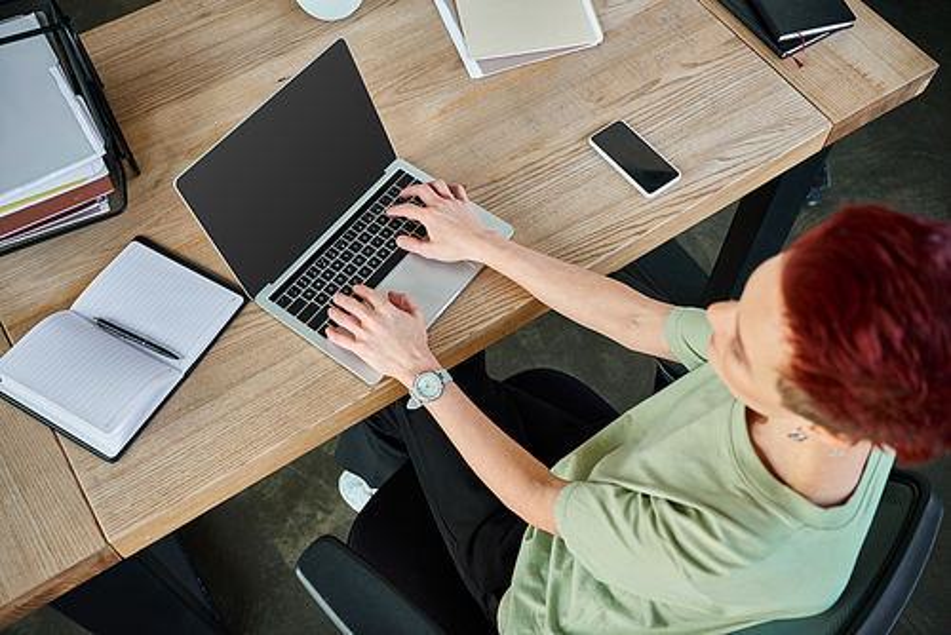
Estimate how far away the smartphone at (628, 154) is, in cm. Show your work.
Edge pixels: (600, 129), (666, 189)
True size parallel to the image plane ≈ 14.0 cm
Apparent size = √((666 − 600)² + (189 − 129)²) = 89 px
Focal length ≈ 710 px
Depth = focal length × true size ÷ apparent size = 710 × 14.0 ÷ 89 = 111.7 cm
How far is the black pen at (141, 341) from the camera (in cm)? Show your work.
Edge pixels: (93, 320), (180, 358)
True size parallel to the image plane ≈ 12.9 cm
Apparent size = √((180 − 93)² + (358 − 320)²) = 95 px
Depth = focal length × true size ÷ apparent size = 710 × 12.9 ÷ 95 = 96.4 cm
